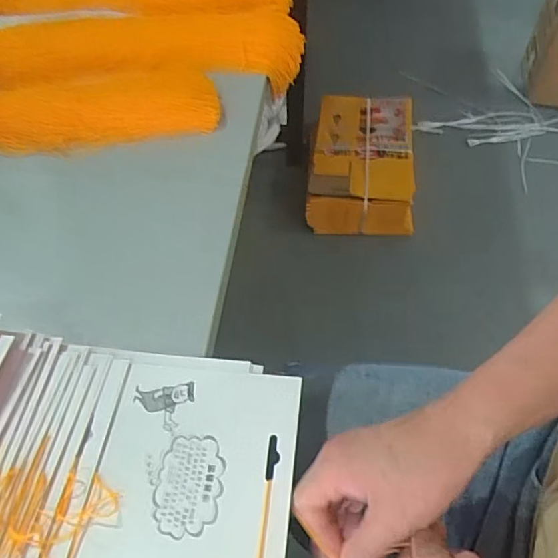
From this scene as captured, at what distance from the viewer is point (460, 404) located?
30.1 centimetres

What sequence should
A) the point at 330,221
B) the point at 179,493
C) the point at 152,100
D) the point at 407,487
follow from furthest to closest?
the point at 330,221 > the point at 152,100 > the point at 179,493 > the point at 407,487

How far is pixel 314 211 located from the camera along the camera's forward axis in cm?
130.7

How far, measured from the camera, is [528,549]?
1.103 ft

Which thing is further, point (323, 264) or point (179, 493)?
point (323, 264)

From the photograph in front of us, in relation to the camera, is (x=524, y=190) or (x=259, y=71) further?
(x=524, y=190)

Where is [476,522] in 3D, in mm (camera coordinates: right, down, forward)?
(147, 182, 385)

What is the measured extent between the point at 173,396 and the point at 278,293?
998 mm

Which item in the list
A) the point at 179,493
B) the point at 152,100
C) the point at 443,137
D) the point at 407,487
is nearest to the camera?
the point at 407,487

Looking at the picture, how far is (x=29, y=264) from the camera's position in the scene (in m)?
0.545

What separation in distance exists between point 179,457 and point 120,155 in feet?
1.058

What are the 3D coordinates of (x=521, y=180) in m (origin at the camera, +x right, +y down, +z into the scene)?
(0.669, -0.272, 1.423)

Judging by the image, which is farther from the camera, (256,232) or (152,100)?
(256,232)

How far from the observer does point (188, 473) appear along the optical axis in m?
0.342

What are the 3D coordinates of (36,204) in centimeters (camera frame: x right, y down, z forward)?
(-24.8, -7.6, 52.8)

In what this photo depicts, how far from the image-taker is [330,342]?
138.3cm

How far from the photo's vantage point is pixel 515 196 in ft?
4.636

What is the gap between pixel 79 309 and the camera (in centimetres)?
57.5

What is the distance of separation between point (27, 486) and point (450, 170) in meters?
1.325

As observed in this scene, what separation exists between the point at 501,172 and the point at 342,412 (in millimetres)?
1197

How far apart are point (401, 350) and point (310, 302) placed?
28.1cm

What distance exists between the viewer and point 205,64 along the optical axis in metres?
0.599

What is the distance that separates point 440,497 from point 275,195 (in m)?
1.292
